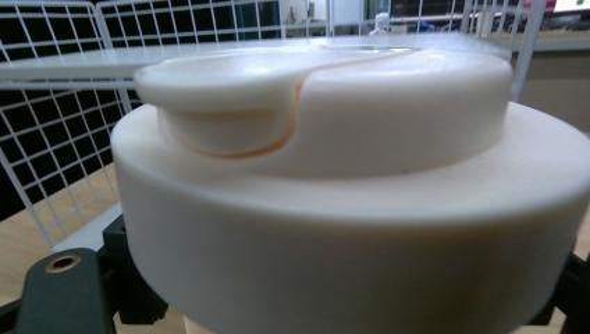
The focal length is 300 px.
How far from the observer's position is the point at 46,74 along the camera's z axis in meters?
0.21

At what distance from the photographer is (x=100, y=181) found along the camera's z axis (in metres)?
0.48

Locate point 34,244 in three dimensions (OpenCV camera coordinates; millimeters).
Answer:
(-316, 94, 365)

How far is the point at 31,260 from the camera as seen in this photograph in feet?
1.11

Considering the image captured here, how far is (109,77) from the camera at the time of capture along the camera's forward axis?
19.6 centimetres

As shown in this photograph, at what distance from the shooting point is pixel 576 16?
4.934ft

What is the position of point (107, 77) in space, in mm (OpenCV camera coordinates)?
(-122, -58, 196)

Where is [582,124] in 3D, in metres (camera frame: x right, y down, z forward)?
(1.310, -0.192, 1.368)

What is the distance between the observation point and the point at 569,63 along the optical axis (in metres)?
1.31

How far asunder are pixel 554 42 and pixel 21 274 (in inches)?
71.85

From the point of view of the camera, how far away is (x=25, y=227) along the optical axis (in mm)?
397

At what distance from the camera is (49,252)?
34.7 centimetres

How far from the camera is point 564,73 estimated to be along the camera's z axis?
132.8 cm

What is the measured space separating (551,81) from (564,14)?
45.7cm
